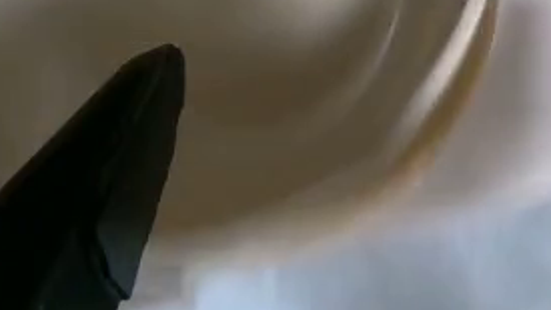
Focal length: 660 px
What distance is pixel 1,51 from the camera at? [centimeters] 18.5
What distance is pixel 529,187 from the camera at? [centimeters] 16.8
What distance is pixel 373,299 from the camera at? [centimeters] 57.4
What distance is pixel 527,17 from the camera at? [centimeters] 17.1
What distance is pixel 493,269 from the camera at? [centimeters] 53.7
What distance is pixel 511,301 from the camera at? [centimeters] 53.1
